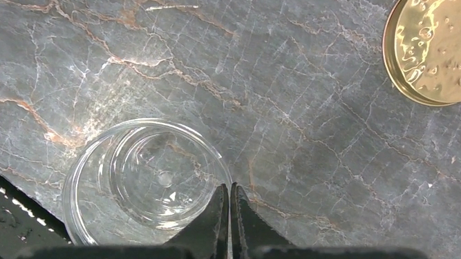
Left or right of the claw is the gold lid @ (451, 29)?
Right.
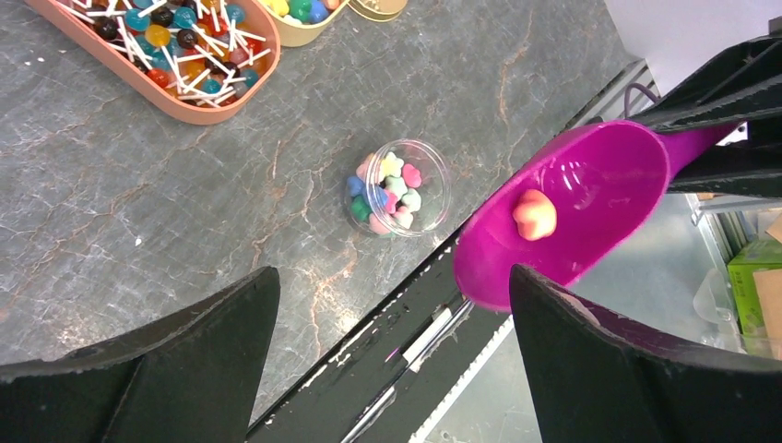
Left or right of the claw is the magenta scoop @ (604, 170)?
Right.
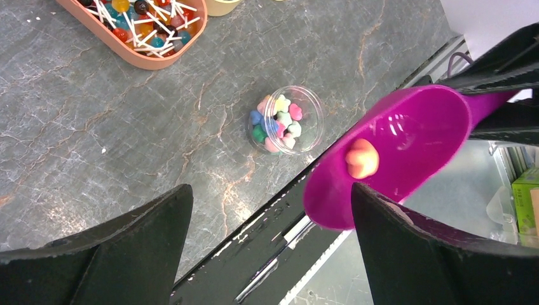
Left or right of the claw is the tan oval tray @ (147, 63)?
Left.
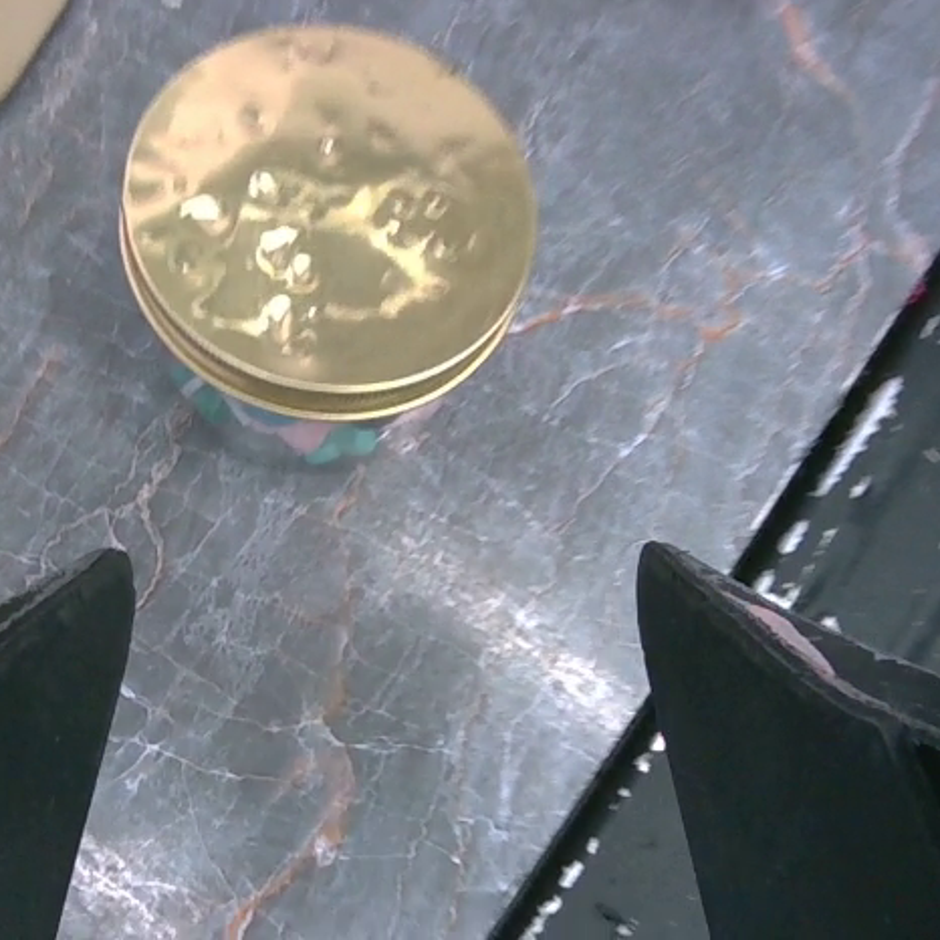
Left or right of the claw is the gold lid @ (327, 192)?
Left.
